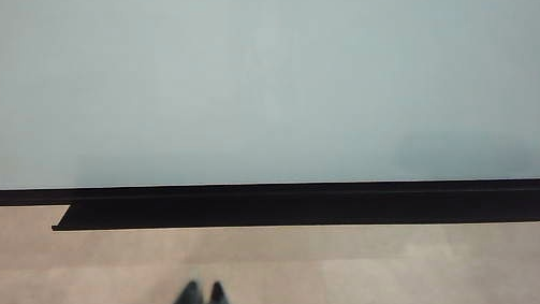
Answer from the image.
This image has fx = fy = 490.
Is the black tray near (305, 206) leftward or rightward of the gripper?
right
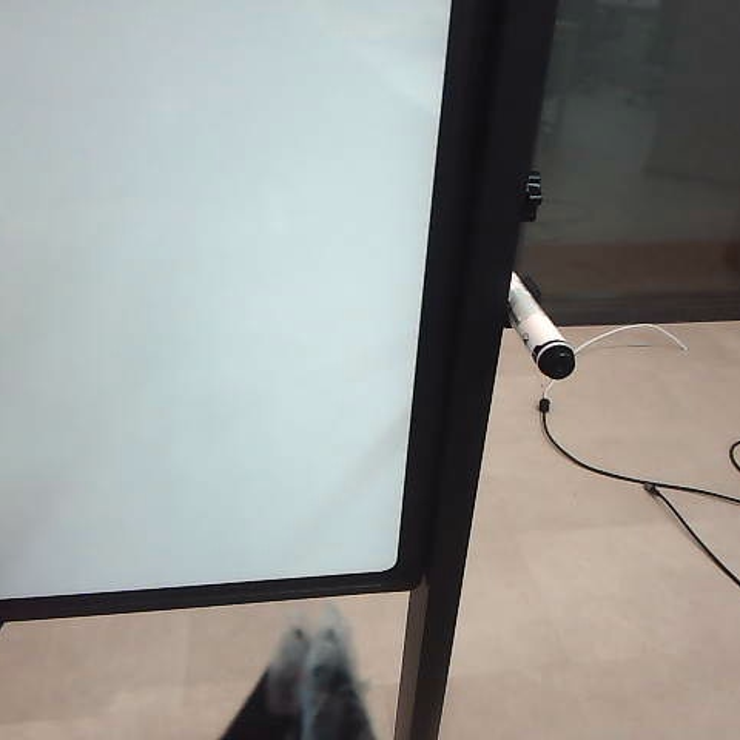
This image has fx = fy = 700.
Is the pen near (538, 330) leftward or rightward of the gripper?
right
